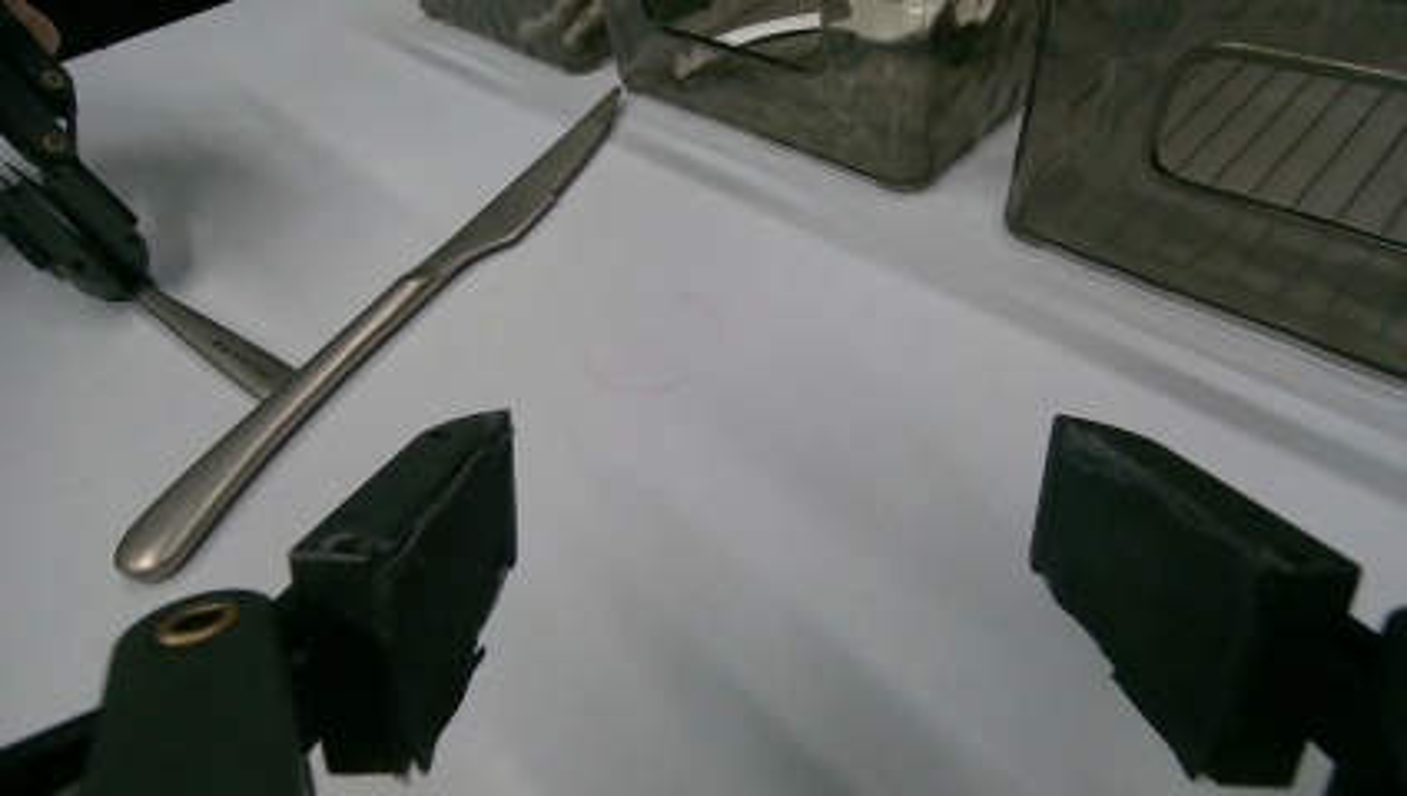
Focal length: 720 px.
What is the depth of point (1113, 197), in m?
0.18
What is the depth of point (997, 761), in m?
0.12
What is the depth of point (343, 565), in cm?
6.1
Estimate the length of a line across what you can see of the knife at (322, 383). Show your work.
True size: about 22.4 cm
Endpoints: (126, 574), (619, 95)
Apparent size = sqrt((619 - 126)^2 + (574 - 95)^2) = 687 px
